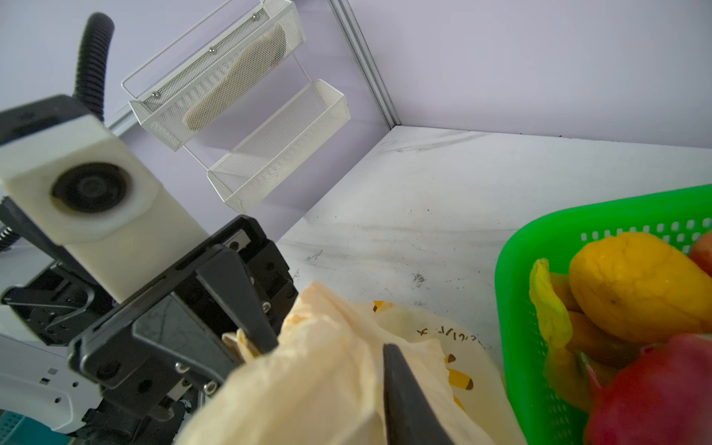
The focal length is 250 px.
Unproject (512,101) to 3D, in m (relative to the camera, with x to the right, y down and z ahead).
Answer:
(0.283, -0.188, 0.440)

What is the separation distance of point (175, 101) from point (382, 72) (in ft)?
1.62

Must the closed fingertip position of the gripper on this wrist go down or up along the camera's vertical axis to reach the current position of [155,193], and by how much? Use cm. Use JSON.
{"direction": "up", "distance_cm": 5.9}

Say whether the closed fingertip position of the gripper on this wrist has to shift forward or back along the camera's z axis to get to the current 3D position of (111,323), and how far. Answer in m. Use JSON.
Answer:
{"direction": "forward", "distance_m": 0.019}

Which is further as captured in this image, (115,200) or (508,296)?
(508,296)

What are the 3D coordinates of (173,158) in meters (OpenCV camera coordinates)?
(-0.396, -0.118, 0.555)

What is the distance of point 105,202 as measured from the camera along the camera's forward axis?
95 mm

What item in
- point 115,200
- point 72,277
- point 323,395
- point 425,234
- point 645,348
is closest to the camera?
point 323,395

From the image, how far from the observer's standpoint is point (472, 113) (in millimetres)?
524

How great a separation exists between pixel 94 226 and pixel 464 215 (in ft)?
1.35

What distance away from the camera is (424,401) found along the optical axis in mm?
66

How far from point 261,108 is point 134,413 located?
59.1cm

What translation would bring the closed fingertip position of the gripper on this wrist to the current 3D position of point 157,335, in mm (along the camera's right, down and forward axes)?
(-82, -2, 12)

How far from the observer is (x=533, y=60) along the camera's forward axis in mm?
373

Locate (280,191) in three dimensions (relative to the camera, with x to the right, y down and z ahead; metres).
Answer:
(-0.198, -0.061, 0.691)

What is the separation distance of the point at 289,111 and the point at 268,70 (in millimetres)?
134

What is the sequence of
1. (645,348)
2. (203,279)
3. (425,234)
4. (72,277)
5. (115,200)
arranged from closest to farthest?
(115,200) → (203,279) → (645,348) → (72,277) → (425,234)

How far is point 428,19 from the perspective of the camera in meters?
0.46

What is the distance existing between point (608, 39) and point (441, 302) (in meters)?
0.36

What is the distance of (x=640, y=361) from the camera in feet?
0.45

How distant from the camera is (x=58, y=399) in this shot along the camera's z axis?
0.31 m

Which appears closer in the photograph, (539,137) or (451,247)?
(451,247)

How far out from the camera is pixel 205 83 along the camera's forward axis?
42.9cm

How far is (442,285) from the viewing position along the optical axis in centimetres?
34.1

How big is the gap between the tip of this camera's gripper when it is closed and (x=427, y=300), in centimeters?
27.1

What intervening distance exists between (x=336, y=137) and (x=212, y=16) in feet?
1.18
